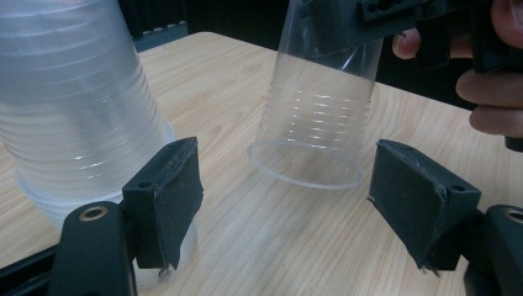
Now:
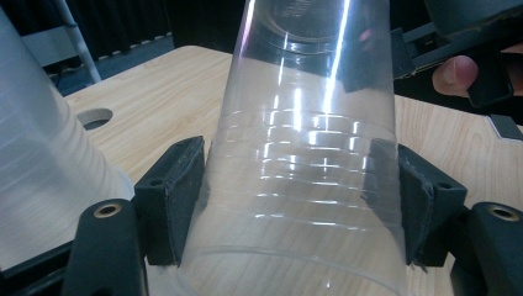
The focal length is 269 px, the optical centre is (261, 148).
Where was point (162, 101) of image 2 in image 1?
[180, 79]
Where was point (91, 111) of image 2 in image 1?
hidden
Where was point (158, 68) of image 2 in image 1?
[177, 50]
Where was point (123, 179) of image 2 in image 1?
[165, 119]
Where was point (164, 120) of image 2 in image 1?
[182, 95]
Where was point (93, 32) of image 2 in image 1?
hidden
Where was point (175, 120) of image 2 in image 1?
[192, 96]
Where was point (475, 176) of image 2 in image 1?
[458, 161]
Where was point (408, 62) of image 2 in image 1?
moved
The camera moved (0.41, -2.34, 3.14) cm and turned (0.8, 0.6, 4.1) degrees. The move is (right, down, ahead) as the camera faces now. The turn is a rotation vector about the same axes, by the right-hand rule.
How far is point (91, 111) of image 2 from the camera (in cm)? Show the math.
Same point in image 1: hidden, so can't triangulate
Depth ≈ 34.3 cm
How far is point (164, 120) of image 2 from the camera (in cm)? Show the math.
Same point in image 1: (182, 95)
Lens distortion: small
Corrected for the turn = (182, 95) rotated by (-0.8, -0.6, -4.1) degrees = (176, 105)
Disparity in y = 105 − 120 = -15 px
Pixels from centre = 105 − 148 = -43 px
Depth = (focal length × move down − pixels from centre × move ahead) / disparity = (269 × (-2.34) − (-43) × 3.14) / (-15) = (-629.46 − (-135.02)) / (-15) = -494.44 / (-15) = 33.0 cm
